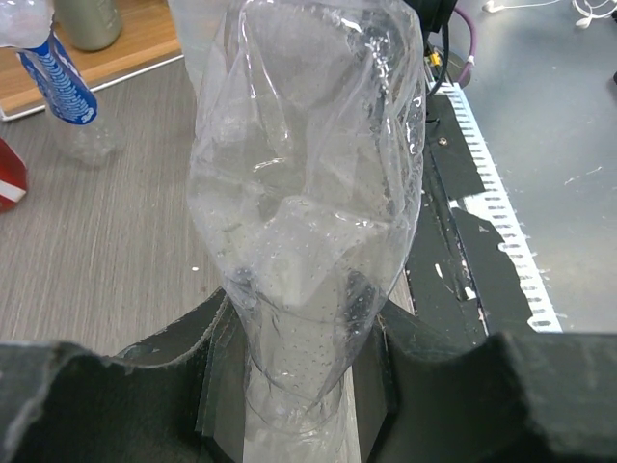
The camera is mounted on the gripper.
### Quick one: depth of the spot at pixel (x=362, y=162)? Roughly is fine.
About 8 centimetres.

### What depth would a depth sensor at the camera report for the spot at pixel (x=326, y=284)? Roughly is fine.
About 8 centimetres.

### How far does the camera sit from the spot at pixel (x=558, y=234)? Roughly is fine.
About 38 centimetres.

### For the spot at pixel (x=218, y=363) and the spot at pixel (x=562, y=20), whose distance to the camera is larger?
The spot at pixel (x=562, y=20).

### What depth does the camera see the spot at pixel (x=369, y=109) at? Roughly is fine.
About 8 centimetres.

### What is the direct line distance between the spot at pixel (x=343, y=121) and the spot at pixel (x=362, y=162)? Roughly is fine.
About 1 centimetre.

### Give me the depth of the spot at pixel (x=343, y=121). Roughly is fine.
About 8 centimetres.

### Next, the distance between the spot at pixel (x=218, y=363) and the spot at pixel (x=369, y=109). Roughly is fine.
About 6 centimetres.

